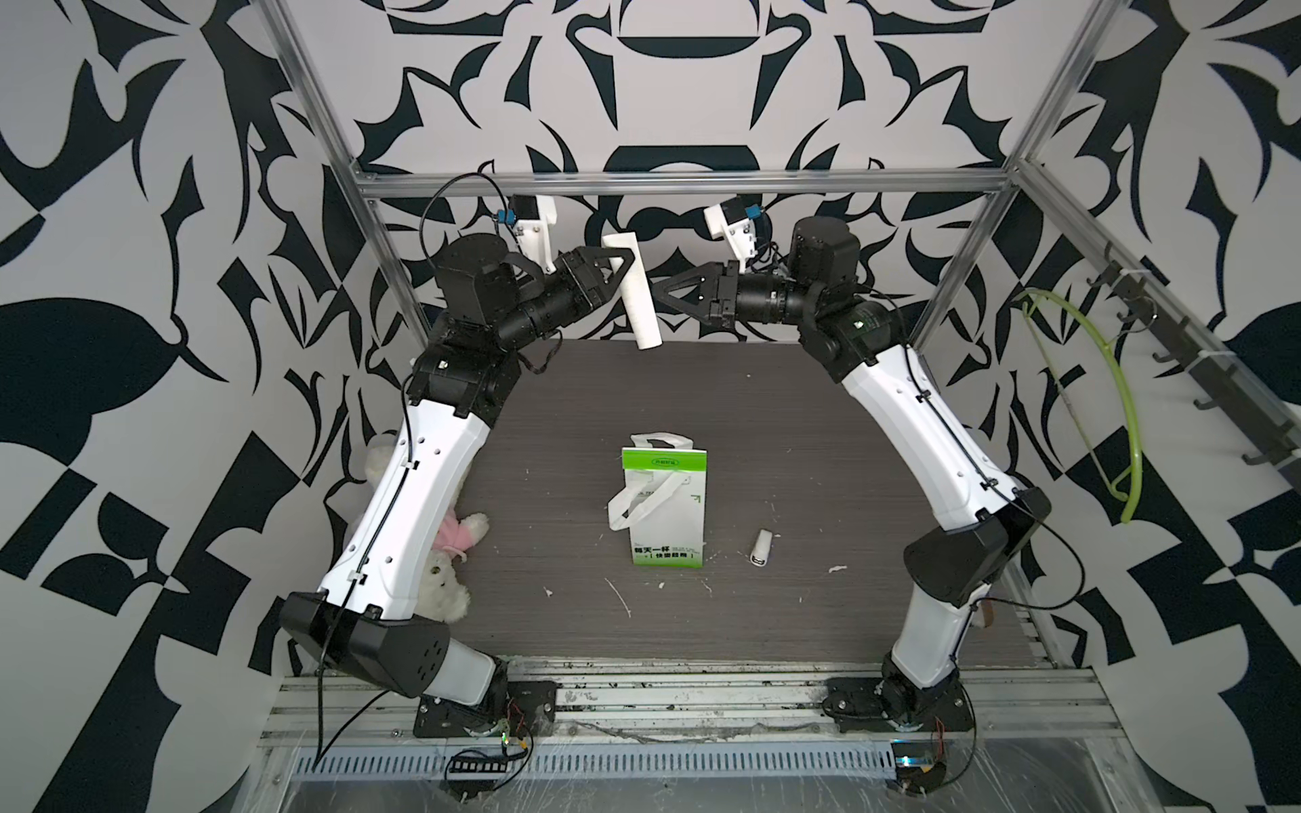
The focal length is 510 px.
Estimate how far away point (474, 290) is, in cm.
44.9
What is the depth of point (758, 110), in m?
0.865
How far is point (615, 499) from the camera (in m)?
0.702
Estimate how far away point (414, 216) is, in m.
1.007
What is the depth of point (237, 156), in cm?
69.9
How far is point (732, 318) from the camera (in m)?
0.575
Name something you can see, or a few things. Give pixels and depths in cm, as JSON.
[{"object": "small white stapler", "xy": [760, 553], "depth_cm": 87.8}, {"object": "aluminium frame", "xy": [1015, 179], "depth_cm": 91.5}, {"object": "white teddy bear pink shirt", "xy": [443, 591], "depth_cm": 79.9}, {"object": "green hose loop", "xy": [1024, 296], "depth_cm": 90.8}]
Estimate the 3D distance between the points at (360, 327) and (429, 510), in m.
0.708
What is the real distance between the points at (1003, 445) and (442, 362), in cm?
100.3
